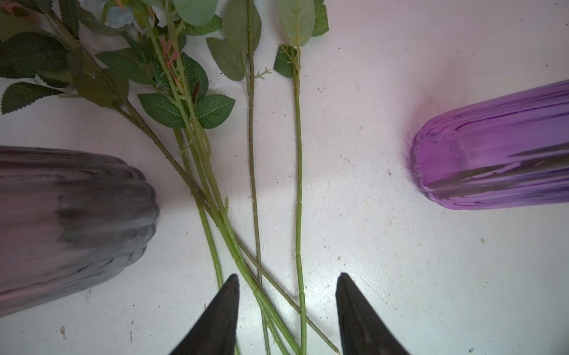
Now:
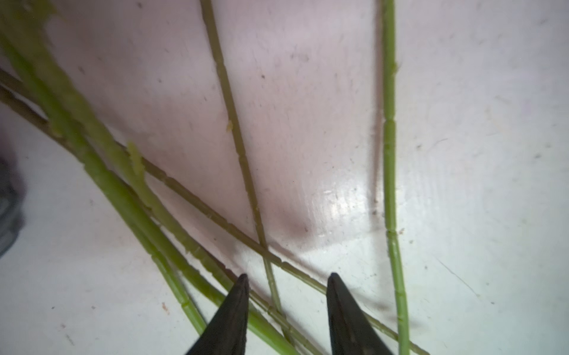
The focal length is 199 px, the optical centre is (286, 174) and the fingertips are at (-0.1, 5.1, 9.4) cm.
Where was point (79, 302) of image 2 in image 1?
[152, 300]
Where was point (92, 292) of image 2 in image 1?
[164, 293]
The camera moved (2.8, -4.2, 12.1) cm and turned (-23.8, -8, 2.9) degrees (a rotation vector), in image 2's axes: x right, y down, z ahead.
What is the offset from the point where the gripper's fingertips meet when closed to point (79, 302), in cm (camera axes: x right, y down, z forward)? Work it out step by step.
Same point in image 1: (152, 300)
Lens distortion: small
Corrected for the turn = (152, 300) rotated by (23.8, 8, -2.9) degrees = (208, 204)
Parallax in x = 208 - 79 = 129 px
Pixels from centre = 208 - 286 = -78 px
Depth = (focal length * move right - pixels from centre * move ahead) / parallax = (199 * 2.8 - (-78) * 12.1) / 129 = (557.2 - (-943.8)) / 129 = 1501 / 129 = 11.6 cm
Right of the camera: about -12.1 cm
Down from the camera: about 7.0 cm
From the fingertips = (right, down, depth) - fingertips = (-12.1, 7.0, 11.6) - (-0.1, 5.1, 9.4) = (-12.0, 1.9, 2.2) cm
Between the fingers? no
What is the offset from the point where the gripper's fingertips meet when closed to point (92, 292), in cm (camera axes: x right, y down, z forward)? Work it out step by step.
Same point in image 1: (164, 293)
Lens distortion: small
Corrected for the turn = (164, 293) rotated by (23.8, 8, -2.9) degrees = (216, 199)
Parallax in x = 216 - 92 = 124 px
Pixels from centre = 216 - 286 = -70 px
Depth = (focal length * move right - pixels from centre * move ahead) / parallax = (199 * 2.8 - (-70) * 12.1) / 124 = (557.2 - (-847)) / 124 = 1404.2 / 124 = 11.3 cm
Right of the camera: about -11.0 cm
Down from the camera: about 6.3 cm
From the fingertips = (right, down, depth) - fingertips = (-11.0, 6.3, 11.3) - (-0.1, 5.1, 9.4) = (-10.9, 1.2, 1.9) cm
Between the fingers? no
